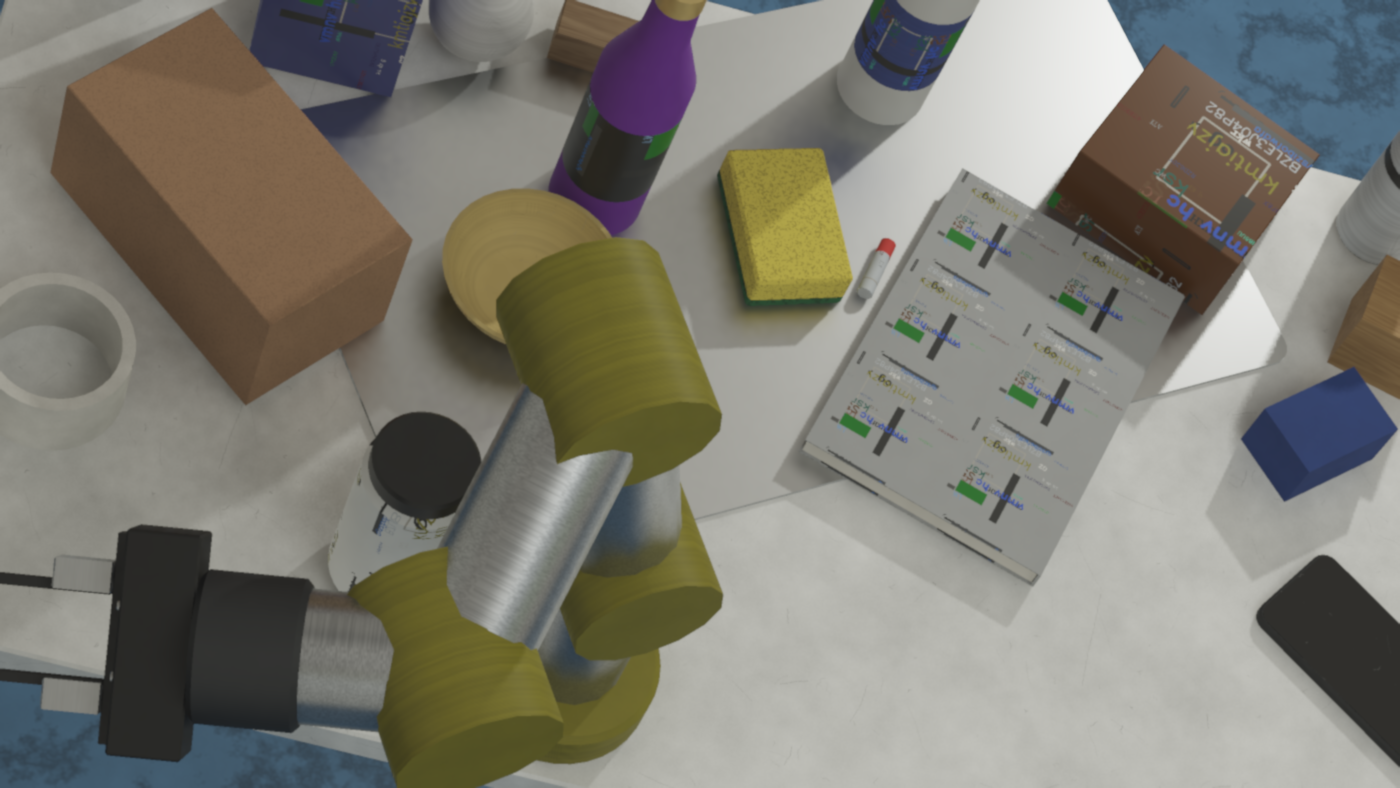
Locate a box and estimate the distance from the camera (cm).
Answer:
(1182, 178), 234.1 cm

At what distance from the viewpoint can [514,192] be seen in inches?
88.37

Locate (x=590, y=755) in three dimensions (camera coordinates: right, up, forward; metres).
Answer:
(-0.063, -0.207, 2.096)

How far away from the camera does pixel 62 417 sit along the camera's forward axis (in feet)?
6.844

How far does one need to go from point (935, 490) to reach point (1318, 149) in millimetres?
1228

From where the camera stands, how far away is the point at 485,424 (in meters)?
2.197

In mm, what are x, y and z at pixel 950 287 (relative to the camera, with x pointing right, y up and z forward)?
(158, 67, 2314)

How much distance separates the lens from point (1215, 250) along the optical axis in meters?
2.322

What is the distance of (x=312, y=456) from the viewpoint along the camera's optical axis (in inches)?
85.05

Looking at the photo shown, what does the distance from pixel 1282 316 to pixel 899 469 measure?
31.7 cm

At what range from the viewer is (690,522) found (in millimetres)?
1977

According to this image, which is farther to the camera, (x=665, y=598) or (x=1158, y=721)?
(x=1158, y=721)

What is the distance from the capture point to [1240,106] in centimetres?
238.3

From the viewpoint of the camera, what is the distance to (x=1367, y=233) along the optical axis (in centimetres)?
240.7

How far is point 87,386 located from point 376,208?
0.199 metres

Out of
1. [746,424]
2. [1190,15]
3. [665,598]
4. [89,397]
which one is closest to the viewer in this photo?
[665,598]

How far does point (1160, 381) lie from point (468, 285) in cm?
45.1

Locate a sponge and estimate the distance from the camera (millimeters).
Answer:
(784, 226), 2288 millimeters
